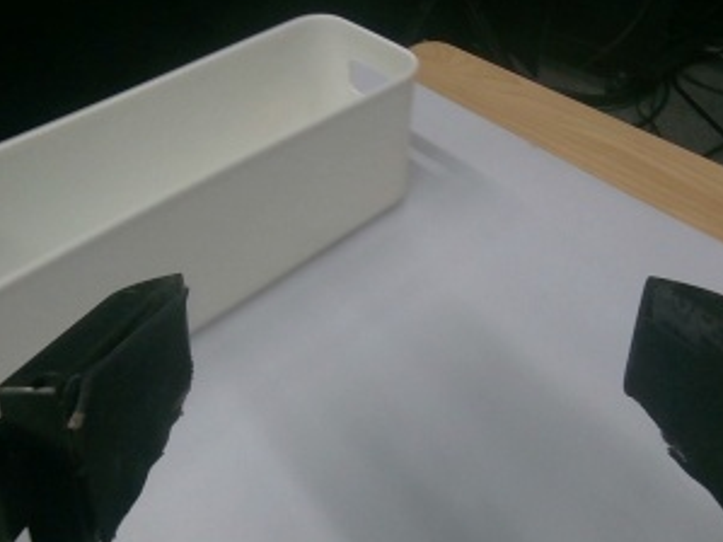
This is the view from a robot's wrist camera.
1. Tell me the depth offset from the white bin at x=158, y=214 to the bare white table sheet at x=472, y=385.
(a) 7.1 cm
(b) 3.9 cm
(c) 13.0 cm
b
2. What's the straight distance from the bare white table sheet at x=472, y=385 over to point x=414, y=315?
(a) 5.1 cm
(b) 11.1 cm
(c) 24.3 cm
a
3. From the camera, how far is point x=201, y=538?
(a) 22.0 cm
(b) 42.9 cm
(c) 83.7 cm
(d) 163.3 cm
a
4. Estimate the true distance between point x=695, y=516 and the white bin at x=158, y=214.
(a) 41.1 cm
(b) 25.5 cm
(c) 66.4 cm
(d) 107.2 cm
b
